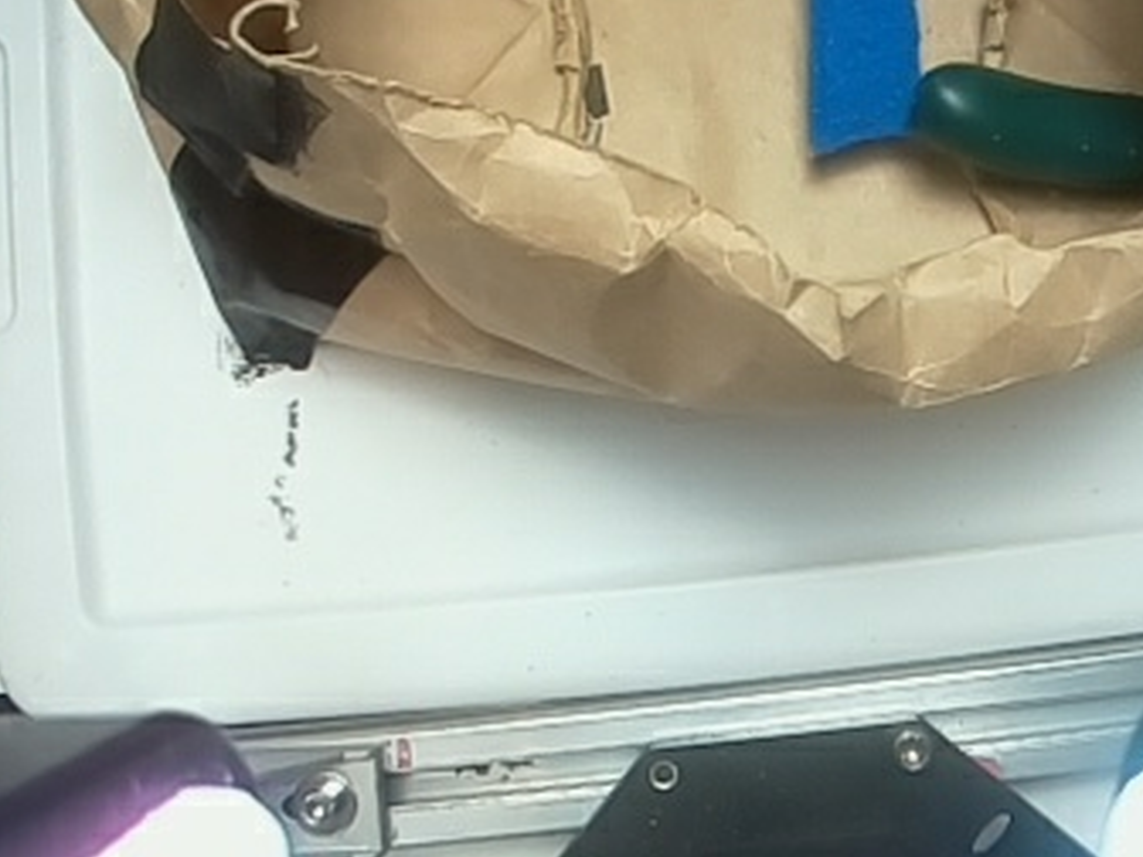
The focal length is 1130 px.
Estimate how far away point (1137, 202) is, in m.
0.28
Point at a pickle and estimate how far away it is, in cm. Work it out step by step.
Position in the image: (1056, 127)
Endpoints: (1043, 183), (1062, 87)
Size in pixels = √((1062 − 1043)² + (183 − 87)²) = 98 px
True size ≈ 2.4 cm
Depth = focal length × true size ÷ size in pixels = 1130 × 2.4 ÷ 98 = 27.7 cm
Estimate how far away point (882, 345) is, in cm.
18.1
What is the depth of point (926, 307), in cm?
18.1
